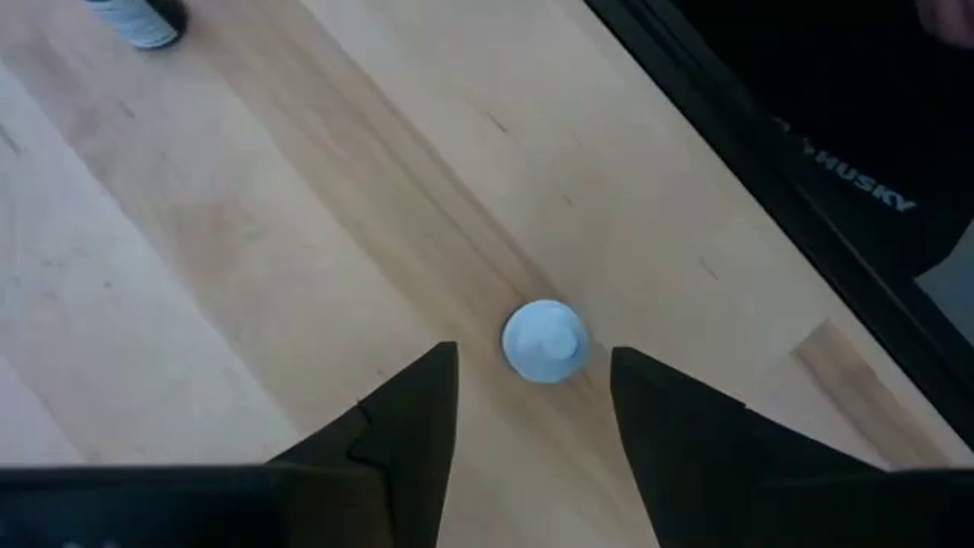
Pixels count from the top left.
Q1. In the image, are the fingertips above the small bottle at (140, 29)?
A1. no

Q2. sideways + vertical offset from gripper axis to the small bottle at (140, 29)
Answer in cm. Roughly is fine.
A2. left: 10 centimeters / up: 7 centimeters

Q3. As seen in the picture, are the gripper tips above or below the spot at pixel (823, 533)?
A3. above

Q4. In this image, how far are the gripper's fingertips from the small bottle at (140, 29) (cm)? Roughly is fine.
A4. roughly 14 centimeters

